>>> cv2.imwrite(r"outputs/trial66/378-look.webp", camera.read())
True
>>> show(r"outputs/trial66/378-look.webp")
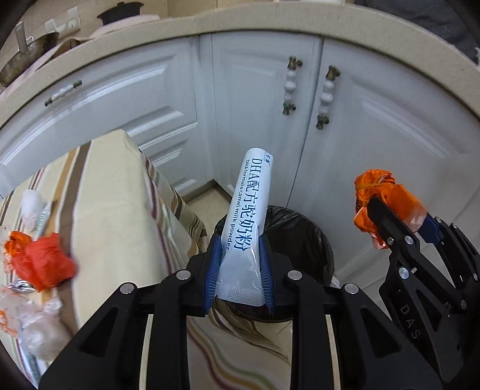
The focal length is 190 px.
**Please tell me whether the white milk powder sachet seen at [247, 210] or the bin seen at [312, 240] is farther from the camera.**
the bin

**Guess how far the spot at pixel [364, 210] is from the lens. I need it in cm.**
12.9 centimeters

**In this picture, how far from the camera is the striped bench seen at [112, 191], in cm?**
18.5 centimeters

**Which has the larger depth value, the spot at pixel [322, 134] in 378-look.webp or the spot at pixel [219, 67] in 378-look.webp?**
the spot at pixel [219, 67] in 378-look.webp

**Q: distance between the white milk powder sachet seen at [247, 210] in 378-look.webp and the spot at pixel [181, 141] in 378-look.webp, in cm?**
59.6 centimeters

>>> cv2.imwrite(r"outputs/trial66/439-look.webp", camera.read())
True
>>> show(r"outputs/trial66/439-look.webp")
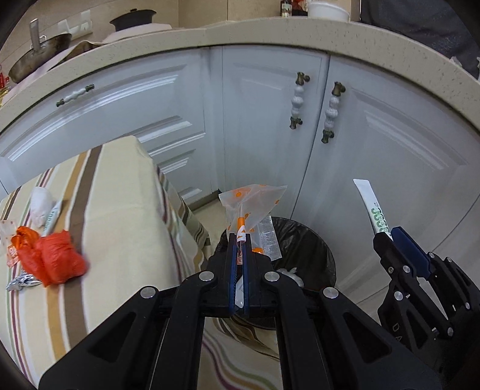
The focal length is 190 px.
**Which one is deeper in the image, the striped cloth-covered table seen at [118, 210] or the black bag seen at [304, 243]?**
the black bag

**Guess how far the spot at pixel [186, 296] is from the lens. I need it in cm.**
6.4 centimeters

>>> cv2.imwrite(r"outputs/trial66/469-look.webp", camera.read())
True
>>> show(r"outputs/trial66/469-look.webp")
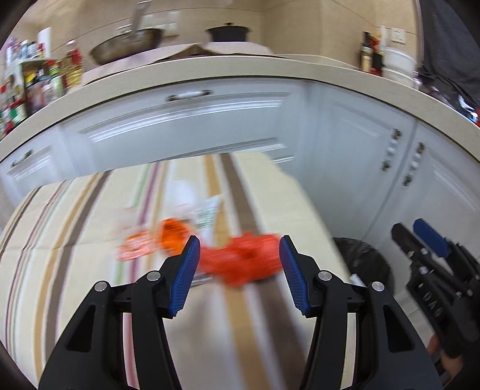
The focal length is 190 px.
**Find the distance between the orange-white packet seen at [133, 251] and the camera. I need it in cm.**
20.1 centimeters

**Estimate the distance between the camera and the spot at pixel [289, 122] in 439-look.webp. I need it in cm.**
38.4 centimeters

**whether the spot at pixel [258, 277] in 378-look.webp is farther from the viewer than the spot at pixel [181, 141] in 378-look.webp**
no

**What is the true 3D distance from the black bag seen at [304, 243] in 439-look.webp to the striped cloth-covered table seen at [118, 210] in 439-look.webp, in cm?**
41.6 centimeters

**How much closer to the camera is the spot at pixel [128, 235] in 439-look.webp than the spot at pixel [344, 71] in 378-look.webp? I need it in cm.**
6.1 centimeters

